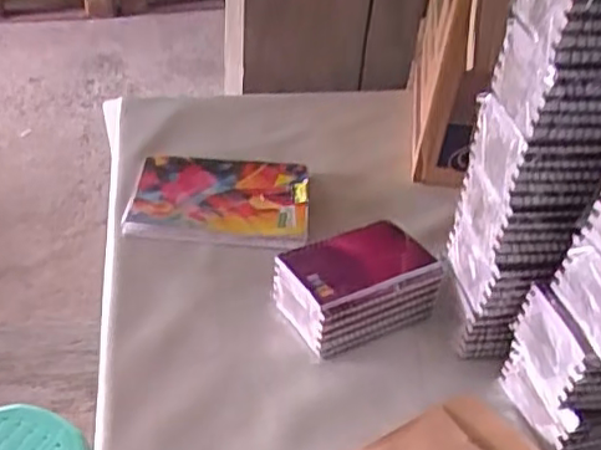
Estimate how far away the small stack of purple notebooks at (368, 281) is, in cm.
67.2
